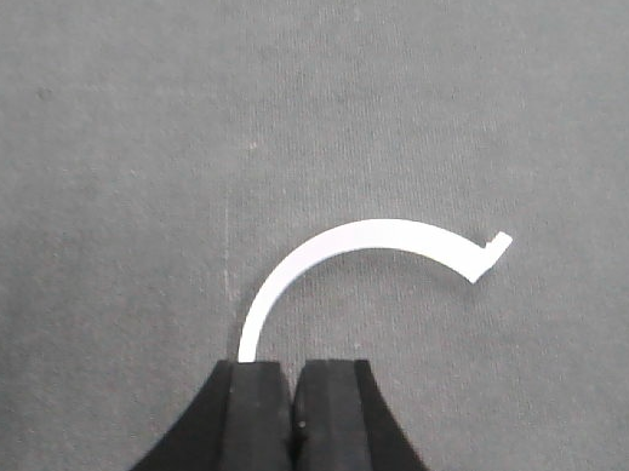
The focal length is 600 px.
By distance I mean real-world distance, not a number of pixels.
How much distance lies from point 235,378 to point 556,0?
0.427 m

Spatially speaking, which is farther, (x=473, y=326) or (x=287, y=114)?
(x=287, y=114)

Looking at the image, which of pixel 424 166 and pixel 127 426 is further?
pixel 424 166

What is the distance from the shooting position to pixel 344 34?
1.320 feet

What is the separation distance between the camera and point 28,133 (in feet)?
1.155

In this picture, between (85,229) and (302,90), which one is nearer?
(85,229)

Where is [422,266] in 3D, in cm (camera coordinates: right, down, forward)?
(6.1, 1.8, 34.6)

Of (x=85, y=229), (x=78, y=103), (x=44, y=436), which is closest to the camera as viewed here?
(x=44, y=436)

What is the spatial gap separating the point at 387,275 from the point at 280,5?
0.659 feet

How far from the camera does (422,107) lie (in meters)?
0.388

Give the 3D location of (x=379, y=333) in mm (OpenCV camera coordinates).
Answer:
(35, 53, 326)

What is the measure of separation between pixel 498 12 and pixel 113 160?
0.281 meters

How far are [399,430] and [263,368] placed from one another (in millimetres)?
26

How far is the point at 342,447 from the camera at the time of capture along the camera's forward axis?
3.29 inches

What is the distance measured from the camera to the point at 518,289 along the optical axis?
1.146ft

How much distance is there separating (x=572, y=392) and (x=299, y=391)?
0.912ft

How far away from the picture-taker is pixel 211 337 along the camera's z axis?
0.319m

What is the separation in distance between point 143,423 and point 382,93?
244mm

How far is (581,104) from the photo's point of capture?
0.403 meters

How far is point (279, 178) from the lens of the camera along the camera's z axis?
14.02 inches

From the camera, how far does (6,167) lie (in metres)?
0.343

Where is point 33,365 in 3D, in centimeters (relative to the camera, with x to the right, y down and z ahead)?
(-14.6, 6.7, 30.5)

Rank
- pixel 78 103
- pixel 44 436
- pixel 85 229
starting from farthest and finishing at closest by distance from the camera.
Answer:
pixel 78 103 > pixel 85 229 > pixel 44 436
